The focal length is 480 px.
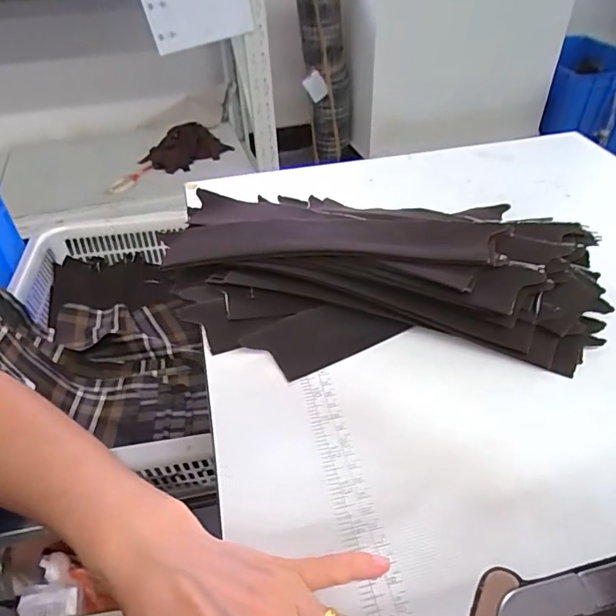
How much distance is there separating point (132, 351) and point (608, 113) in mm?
2567

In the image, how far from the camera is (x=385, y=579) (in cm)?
24.3

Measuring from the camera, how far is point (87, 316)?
2.355ft

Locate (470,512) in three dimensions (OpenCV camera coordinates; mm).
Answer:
(94, 118, 269)

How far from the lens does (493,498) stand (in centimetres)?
27.5

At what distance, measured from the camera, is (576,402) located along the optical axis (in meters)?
0.33

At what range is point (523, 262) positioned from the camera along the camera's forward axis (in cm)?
37.6

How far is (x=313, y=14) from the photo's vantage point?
1921mm

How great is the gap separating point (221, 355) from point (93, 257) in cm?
51.5

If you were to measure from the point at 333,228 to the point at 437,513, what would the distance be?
0.24 meters

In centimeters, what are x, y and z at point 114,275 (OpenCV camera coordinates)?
(-31.2, -5.1, 79.1)

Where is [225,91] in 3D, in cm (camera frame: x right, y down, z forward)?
(-35.0, -92.3, 212.4)

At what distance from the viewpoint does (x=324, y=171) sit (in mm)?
604

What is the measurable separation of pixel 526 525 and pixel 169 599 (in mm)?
192

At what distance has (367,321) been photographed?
1.242ft

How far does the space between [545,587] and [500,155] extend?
532 millimetres

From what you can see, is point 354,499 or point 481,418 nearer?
point 354,499

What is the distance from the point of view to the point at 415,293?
37.0 centimetres

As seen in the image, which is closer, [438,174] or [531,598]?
[531,598]

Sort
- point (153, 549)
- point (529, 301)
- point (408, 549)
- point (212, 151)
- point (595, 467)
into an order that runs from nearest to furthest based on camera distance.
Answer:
point (153, 549) → point (408, 549) → point (595, 467) → point (529, 301) → point (212, 151)

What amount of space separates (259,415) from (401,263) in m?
0.16

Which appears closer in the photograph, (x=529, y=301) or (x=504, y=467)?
(x=504, y=467)

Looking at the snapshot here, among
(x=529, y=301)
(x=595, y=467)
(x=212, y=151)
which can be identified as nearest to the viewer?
(x=595, y=467)
